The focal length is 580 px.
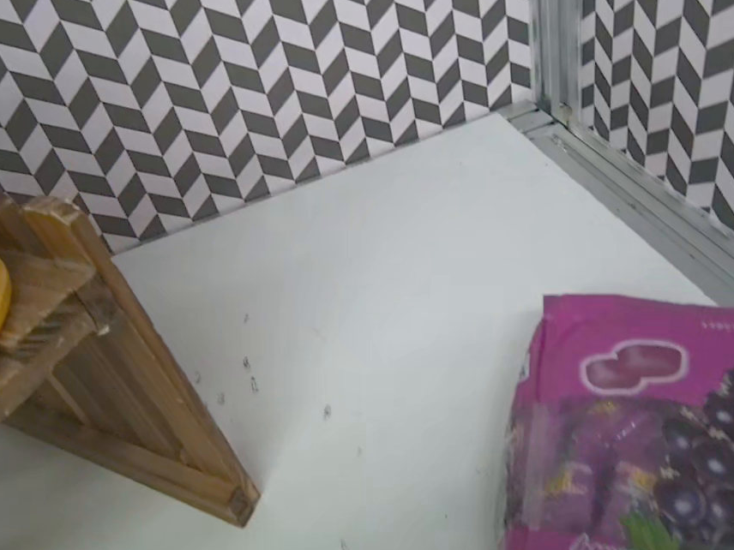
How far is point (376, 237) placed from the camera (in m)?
0.42

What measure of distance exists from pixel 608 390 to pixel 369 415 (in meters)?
0.12

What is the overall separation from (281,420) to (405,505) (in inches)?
3.20

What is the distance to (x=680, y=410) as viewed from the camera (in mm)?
214

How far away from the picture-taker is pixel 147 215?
0.51 metres

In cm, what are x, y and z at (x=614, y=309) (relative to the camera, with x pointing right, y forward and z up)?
(10.8, 25.8, -1.4)

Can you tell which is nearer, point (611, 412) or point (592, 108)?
point (611, 412)

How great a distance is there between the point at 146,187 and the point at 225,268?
0.430 ft

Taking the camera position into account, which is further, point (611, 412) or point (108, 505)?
point (108, 505)

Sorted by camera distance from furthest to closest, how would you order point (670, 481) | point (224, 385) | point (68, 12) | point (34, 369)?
point (68, 12) > point (224, 385) > point (670, 481) > point (34, 369)

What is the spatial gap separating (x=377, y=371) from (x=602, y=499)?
5.84 inches

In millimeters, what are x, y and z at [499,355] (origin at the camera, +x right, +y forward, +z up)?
(72, 319, -40)

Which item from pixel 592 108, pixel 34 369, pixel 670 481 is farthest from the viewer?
pixel 592 108

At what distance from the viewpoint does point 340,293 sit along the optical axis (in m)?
0.38

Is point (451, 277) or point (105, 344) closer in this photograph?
point (105, 344)

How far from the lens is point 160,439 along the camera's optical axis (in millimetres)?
265

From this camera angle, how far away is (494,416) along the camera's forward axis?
0.955 feet

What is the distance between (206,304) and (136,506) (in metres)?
0.14

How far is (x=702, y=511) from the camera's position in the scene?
18.8cm

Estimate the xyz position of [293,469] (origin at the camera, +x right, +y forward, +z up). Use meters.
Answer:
(-0.036, 0.289, -0.090)

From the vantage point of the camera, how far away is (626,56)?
0.46 meters

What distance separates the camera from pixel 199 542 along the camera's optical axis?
27.0 cm

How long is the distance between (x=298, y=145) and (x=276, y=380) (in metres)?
0.25
